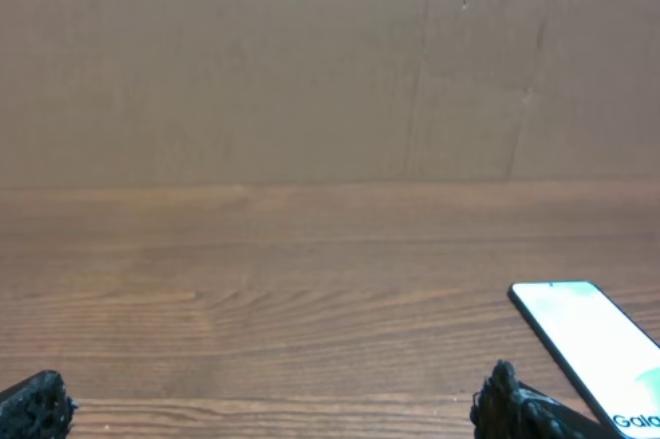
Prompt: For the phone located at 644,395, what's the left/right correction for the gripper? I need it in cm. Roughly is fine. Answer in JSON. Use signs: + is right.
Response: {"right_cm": 24}

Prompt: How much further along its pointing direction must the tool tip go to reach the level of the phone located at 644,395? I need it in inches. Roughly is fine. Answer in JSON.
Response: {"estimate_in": 5}

